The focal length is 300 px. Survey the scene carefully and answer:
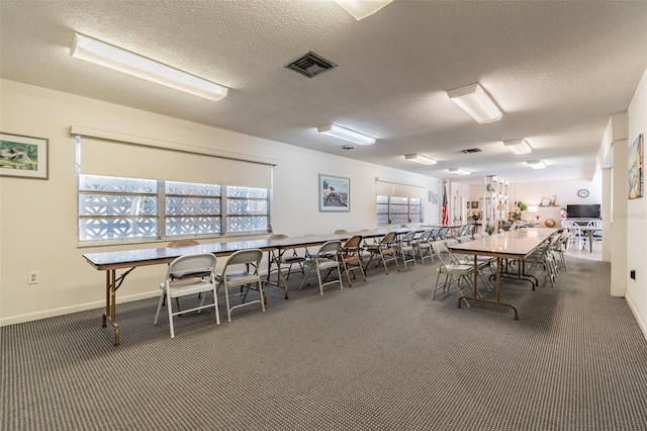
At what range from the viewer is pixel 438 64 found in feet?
9.41

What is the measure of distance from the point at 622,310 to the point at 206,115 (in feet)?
20.3

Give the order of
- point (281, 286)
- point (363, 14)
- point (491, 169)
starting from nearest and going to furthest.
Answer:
point (363, 14) → point (281, 286) → point (491, 169)

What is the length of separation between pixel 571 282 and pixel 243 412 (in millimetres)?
5854

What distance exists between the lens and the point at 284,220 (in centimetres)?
628

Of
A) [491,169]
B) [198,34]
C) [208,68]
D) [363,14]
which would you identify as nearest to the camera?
[363,14]

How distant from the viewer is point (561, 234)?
6.74 m

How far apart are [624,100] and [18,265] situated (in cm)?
758

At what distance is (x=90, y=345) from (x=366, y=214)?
22.3 feet

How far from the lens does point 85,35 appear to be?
2.44 meters

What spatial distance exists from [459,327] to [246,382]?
2.27 meters

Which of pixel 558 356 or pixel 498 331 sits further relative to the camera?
pixel 498 331

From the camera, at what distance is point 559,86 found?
11.0 feet

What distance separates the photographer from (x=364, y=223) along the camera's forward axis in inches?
334

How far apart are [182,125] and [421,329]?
4470 mm

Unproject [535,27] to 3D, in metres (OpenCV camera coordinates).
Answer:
(1.64, -1.45, 2.29)

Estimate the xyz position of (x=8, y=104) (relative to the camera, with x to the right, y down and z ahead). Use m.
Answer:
(-3.52, -1.24, 3.30)

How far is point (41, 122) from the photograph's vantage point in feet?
11.6

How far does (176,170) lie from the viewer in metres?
4.63

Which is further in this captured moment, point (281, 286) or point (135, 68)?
point (281, 286)

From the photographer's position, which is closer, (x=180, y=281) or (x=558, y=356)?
(x=558, y=356)

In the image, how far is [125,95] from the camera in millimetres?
3703

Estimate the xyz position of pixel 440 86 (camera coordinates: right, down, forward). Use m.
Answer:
(1.33, -1.47, 3.37)
